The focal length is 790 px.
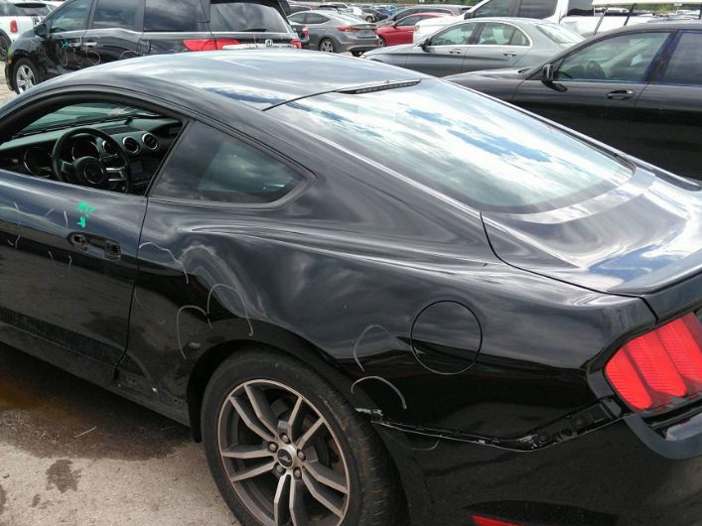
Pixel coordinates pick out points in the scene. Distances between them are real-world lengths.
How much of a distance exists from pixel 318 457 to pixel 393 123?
116 cm

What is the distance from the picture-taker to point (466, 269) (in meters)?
2.11

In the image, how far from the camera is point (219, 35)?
939cm

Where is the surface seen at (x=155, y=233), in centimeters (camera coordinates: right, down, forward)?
(-65, -10, 263)

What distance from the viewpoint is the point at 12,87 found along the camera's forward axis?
11843mm

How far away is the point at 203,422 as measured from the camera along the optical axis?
104 inches

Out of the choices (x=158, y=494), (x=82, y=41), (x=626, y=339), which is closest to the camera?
(x=626, y=339)

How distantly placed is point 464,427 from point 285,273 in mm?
686

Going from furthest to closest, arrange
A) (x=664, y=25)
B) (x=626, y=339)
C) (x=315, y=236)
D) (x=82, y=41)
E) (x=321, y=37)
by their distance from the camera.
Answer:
(x=321, y=37)
(x=82, y=41)
(x=664, y=25)
(x=315, y=236)
(x=626, y=339)

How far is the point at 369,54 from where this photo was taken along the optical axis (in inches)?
489

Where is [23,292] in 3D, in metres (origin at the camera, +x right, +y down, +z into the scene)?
(-1.32, 0.12, 3.16)

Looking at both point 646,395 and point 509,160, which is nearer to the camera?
point 646,395

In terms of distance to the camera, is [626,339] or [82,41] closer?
[626,339]

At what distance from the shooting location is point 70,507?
279 centimetres

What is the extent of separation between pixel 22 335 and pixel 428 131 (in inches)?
74.4

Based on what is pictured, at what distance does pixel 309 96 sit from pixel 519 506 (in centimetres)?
157

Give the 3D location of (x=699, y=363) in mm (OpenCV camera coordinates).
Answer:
(892, 259, 2038)

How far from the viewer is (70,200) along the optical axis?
2.93 m

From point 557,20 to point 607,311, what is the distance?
42.4 ft

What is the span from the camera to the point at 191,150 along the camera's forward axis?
2698 mm

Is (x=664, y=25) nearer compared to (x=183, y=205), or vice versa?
(x=183, y=205)

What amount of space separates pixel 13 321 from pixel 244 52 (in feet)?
4.91

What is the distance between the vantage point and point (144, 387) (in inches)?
112
